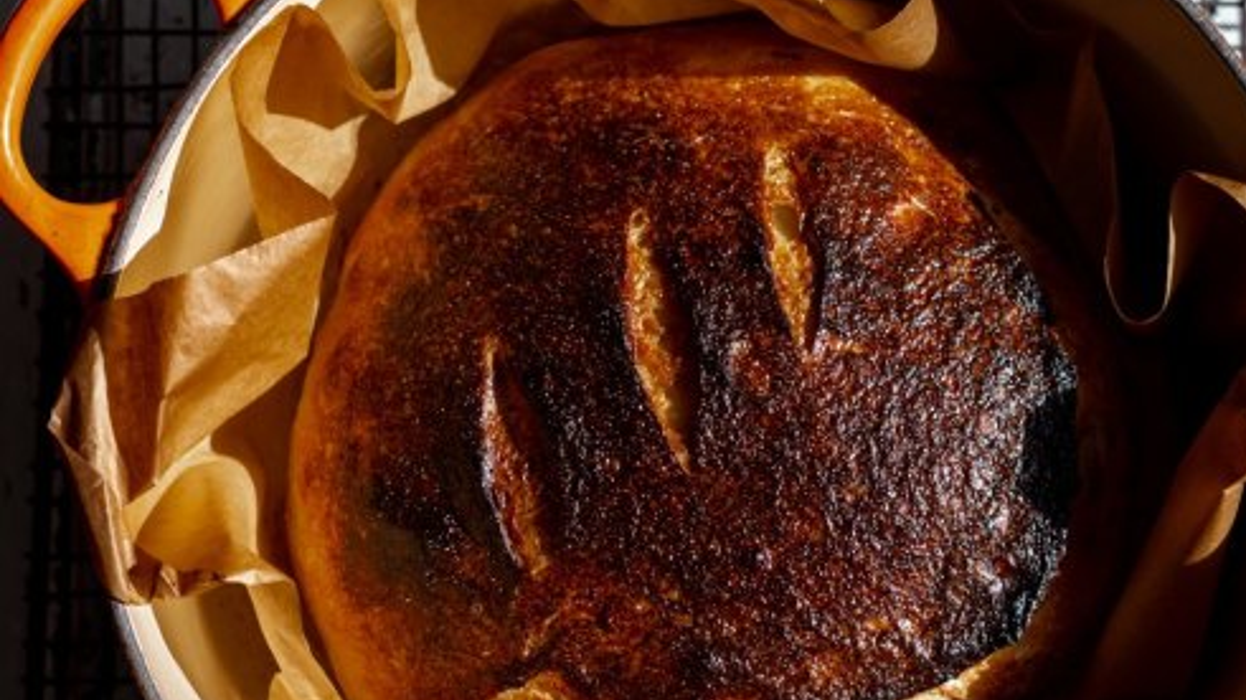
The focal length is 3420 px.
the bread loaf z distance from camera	71.2 cm
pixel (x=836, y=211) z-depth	71.6 cm
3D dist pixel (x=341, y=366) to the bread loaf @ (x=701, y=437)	8.3 cm
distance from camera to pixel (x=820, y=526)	71.3 cm
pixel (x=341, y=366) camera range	73.6 cm
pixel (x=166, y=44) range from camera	80.7 cm
